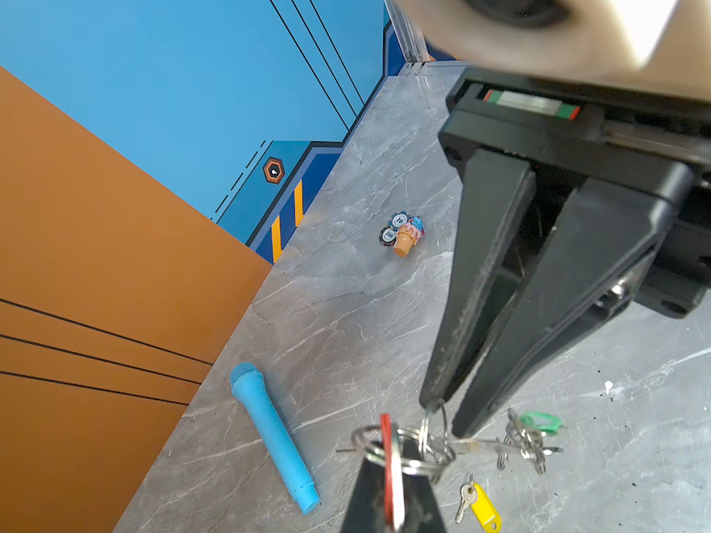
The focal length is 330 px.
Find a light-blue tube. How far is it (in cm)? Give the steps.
Position in the image: (248, 385)
Edge pixels: (238, 365), (309, 512)
Size in pixels = √((309 − 238)² + (512 − 365)²) = 163 px
Actual size ≈ 23.0 cm
Depth = focal length × actual size / size in pixels = 330 × 23.0 / 163 = 46.6 cm
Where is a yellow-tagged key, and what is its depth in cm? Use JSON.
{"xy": [484, 513], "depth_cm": 36.5}
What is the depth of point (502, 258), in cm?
10.2
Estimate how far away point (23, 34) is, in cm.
34.2
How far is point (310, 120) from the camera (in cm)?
65.6
